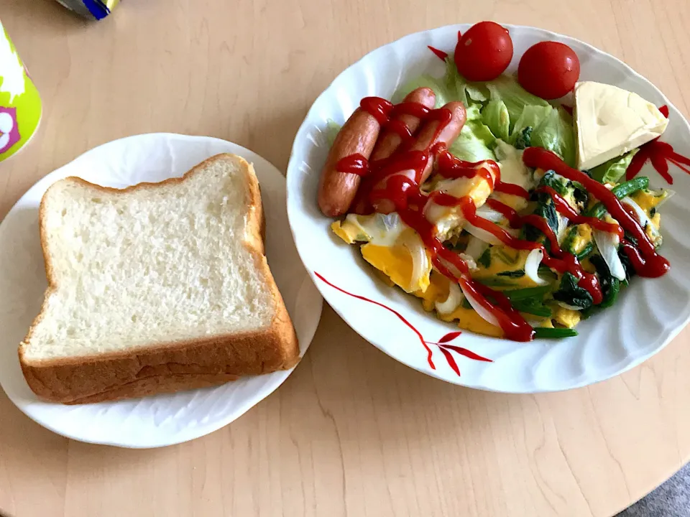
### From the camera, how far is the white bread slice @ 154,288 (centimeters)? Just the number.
37.3

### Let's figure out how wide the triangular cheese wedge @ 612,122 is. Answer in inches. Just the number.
1.7

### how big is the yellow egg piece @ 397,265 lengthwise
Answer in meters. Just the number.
0.036

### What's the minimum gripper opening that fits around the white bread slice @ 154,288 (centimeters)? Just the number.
12.3

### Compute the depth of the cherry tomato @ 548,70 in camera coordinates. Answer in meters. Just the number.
0.398

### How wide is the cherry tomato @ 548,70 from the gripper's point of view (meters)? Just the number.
0.029

